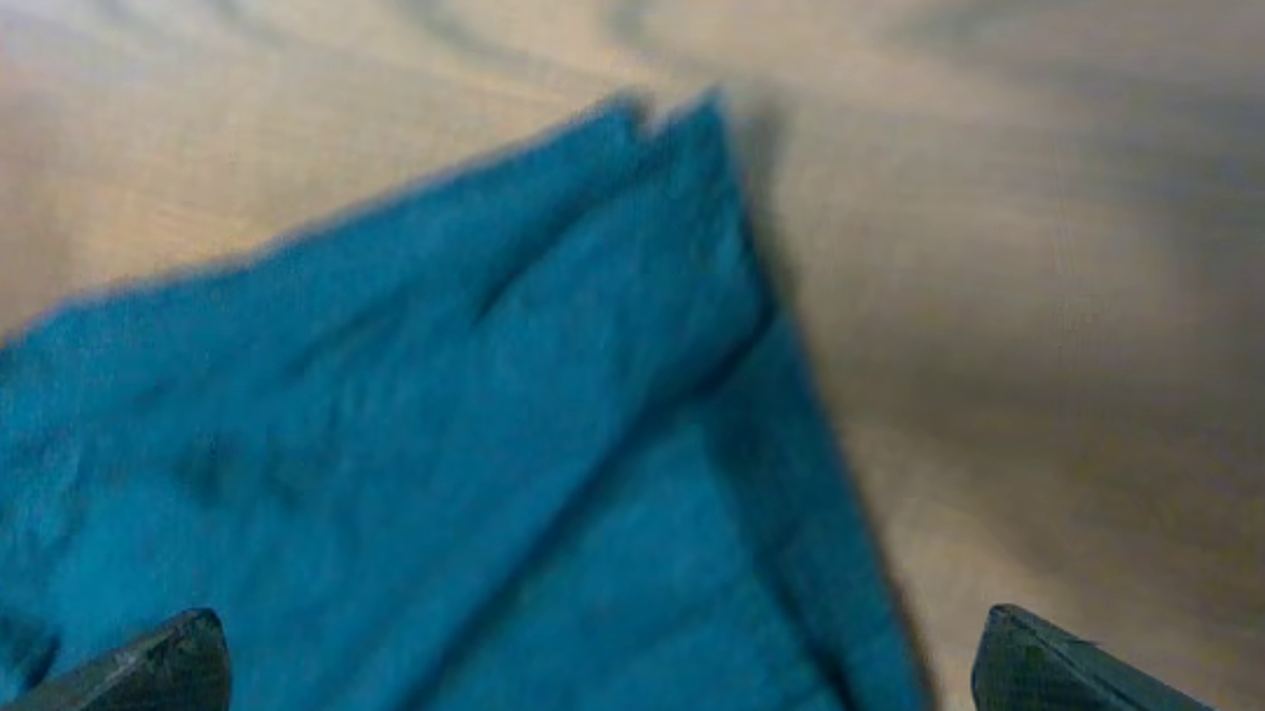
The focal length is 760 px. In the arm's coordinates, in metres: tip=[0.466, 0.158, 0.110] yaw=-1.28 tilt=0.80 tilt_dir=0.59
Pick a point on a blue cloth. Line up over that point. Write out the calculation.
Blue cloth: at (433, 440)
Going straight down, the gripper lands at: (721, 659)
Gap right in the image ≈ -0.087 m
Gap up in the image ≈ 0.064 m
Image right, in the arm's axes = (cos(yaw), sin(yaw)) = (cos(-1.28), sin(-1.28)) = (0.287, -0.958)
Image up, in the arm's axes = (-sin(yaw), cos(yaw)) = (0.958, 0.287)
Move = gap right · image right + gap up · image up = -0.087 · (0.287, -0.958) + 0.064 · (0.958, 0.287) = (0.036, 0.102) m
New position = tip + move = (0.466, 0.158) + (0.036, 0.102) = (0.502, 0.260) m
Distance to move = √(0.036² + 0.102²) = 0.108 m
Lined up already (within 0.02 m)? 0.108 ≥ 0.02, so no
